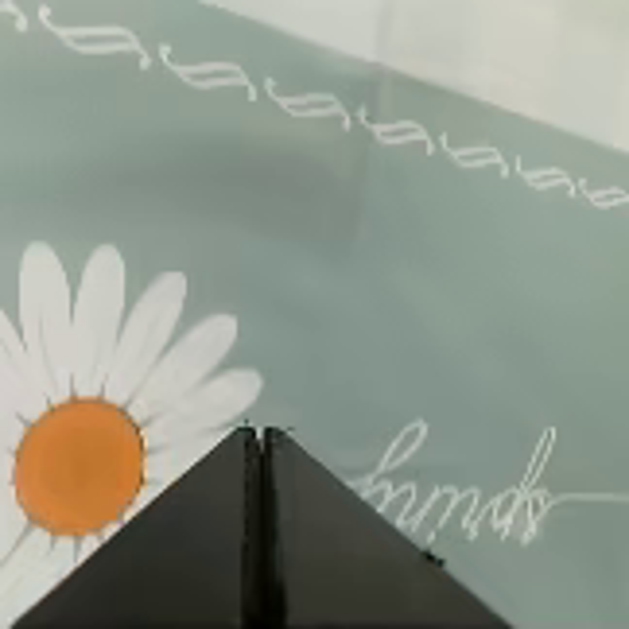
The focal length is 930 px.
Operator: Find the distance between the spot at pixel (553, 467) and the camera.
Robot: It's about 14.1 inches away.
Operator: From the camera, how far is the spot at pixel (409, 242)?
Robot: 12.3 inches, roughly.
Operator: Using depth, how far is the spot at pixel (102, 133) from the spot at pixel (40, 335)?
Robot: About 2.2 inches apart.
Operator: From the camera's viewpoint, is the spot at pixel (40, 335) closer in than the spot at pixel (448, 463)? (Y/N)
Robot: Y
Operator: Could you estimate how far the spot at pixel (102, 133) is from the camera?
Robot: 9.9 inches or so.
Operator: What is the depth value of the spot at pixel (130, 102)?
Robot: Around 10.0 inches.
